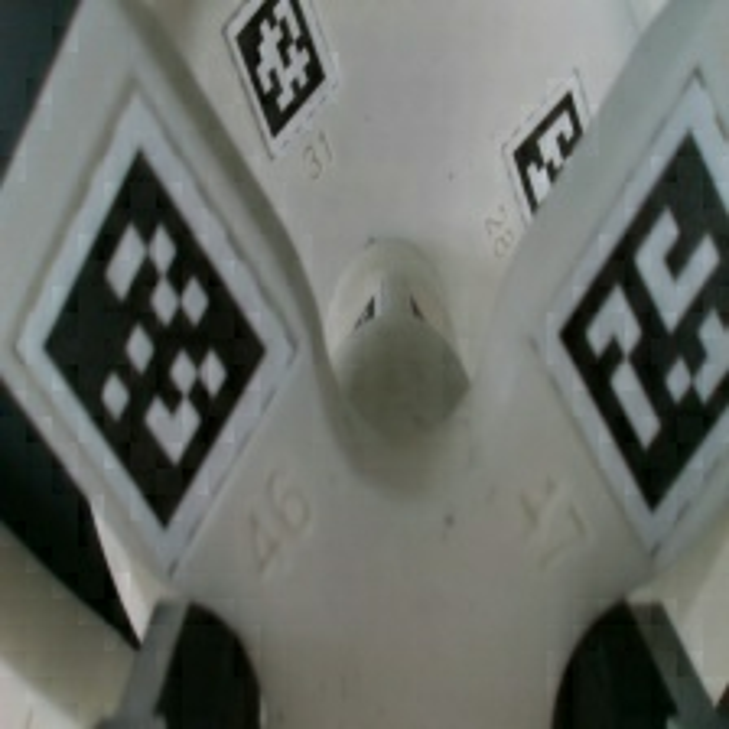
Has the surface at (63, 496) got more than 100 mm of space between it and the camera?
Yes
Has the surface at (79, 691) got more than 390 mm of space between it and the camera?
No
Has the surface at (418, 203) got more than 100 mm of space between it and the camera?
Yes
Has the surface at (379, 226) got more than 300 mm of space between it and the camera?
No
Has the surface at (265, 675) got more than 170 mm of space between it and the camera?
No
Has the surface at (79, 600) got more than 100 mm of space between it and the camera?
Yes
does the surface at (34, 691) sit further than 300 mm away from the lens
No
